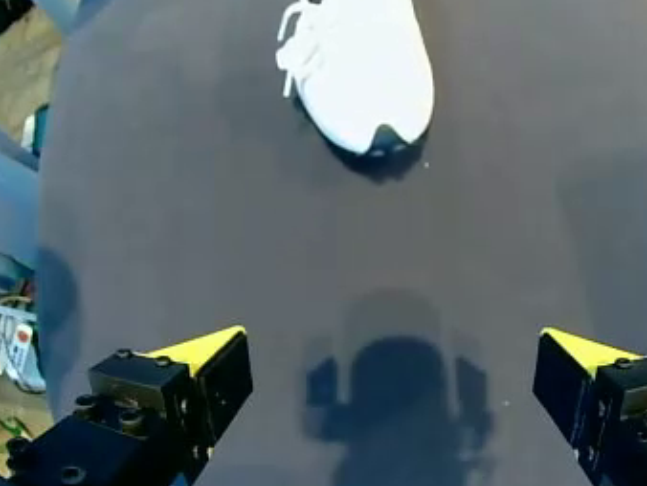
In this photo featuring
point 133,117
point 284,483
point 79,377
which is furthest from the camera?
point 133,117

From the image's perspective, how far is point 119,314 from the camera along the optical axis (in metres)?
0.319

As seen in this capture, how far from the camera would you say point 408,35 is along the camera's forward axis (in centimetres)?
24.9

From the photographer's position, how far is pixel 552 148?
28.2 centimetres

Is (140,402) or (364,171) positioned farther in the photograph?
(364,171)

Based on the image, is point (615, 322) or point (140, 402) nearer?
point (140, 402)

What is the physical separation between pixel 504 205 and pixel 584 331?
11.9cm

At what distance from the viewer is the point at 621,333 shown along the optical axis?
0.808ft

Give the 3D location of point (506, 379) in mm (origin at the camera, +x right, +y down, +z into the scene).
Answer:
(127, 104, 259)

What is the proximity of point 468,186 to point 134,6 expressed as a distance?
0.436 m

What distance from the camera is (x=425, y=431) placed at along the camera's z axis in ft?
0.864

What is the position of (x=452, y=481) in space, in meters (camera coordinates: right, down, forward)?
(0.086, 0.182, 0.252)

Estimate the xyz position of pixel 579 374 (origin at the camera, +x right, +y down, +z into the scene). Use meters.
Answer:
(0.064, 0.037, 0.086)

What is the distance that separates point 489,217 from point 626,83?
0.673ft

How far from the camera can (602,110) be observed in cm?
27.9

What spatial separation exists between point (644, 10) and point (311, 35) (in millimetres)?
382

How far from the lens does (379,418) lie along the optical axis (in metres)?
0.271

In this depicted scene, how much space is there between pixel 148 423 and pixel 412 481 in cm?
25.3

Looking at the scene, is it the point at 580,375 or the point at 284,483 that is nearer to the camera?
the point at 580,375

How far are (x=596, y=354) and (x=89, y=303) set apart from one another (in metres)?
0.377

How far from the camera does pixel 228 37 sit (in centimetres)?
35.4

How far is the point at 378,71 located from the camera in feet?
0.811

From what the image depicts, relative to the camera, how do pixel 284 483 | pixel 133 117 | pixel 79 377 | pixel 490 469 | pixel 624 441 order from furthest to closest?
1. pixel 133 117
2. pixel 79 377
3. pixel 284 483
4. pixel 490 469
5. pixel 624 441
